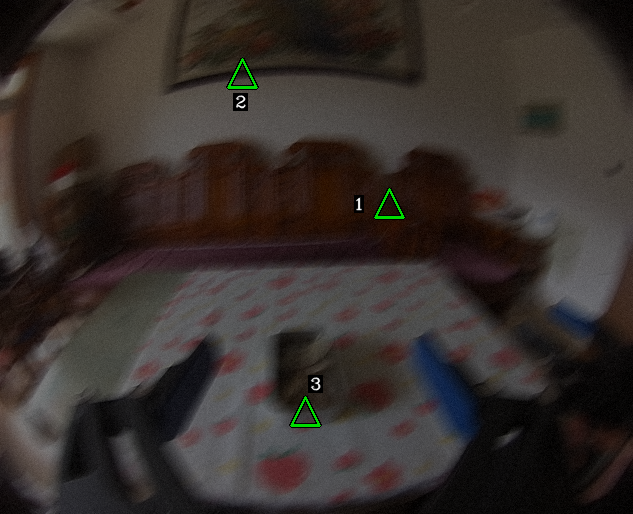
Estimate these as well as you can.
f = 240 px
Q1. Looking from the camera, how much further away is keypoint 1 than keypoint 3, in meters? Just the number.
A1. 1.26

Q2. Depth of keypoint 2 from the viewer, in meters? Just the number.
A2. 1.17

